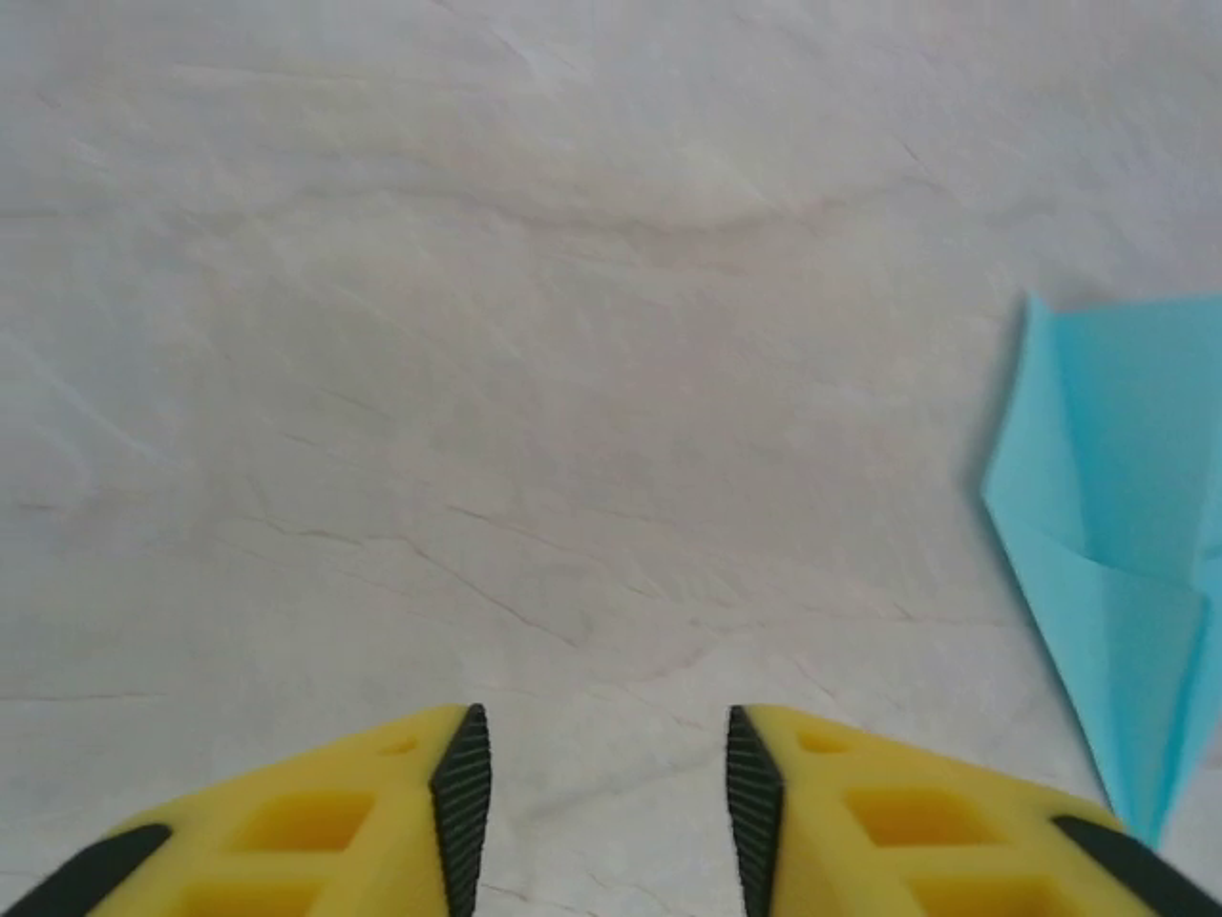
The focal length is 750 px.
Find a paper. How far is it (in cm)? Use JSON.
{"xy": [1100, 486], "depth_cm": 28.1}
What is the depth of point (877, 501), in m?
0.260
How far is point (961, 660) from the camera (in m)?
0.250
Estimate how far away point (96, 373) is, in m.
0.212
